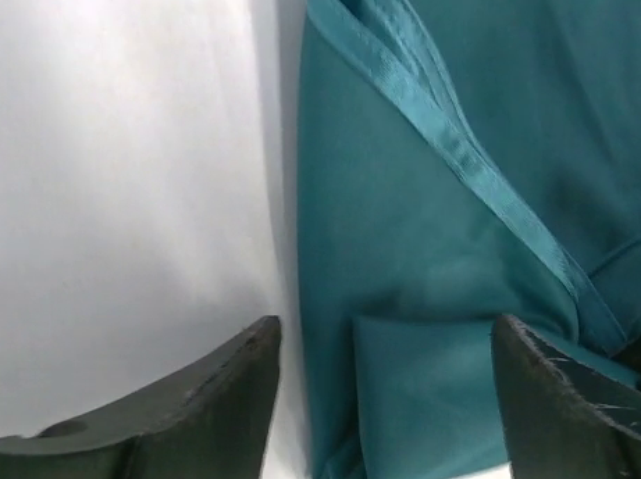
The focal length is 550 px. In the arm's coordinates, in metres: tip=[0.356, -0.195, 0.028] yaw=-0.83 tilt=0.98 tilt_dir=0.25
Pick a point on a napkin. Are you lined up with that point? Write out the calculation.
Napkin: at (524, 106)
Going straight down, the gripper lands at: (343, 318)
Gap right in the picture ≈ 0.083 m
Gap up in the picture ≈ 0.074 m
Picture right, in the arm's axes = (cos(yaw), sin(yaw)) = (cos(-0.83), sin(-0.83)) = (0.675, -0.738)
Picture up, in the arm's axes = (-sin(yaw), cos(yaw)) = (0.738, 0.675)
Move = gap right · picture right + gap up · picture up = 0.083 · (0.675, -0.738) + 0.074 · (0.738, 0.675) = (0.111, -0.011) m
Target = tip + move = (0.356, -0.195) + (0.111, -0.011) = (0.467, -0.206) m
Length of the move = √(0.111² + (-0.011)²) = 0.112 m
Lined up (within 0.02 m)? 0.112 ≥ 0.02, so no
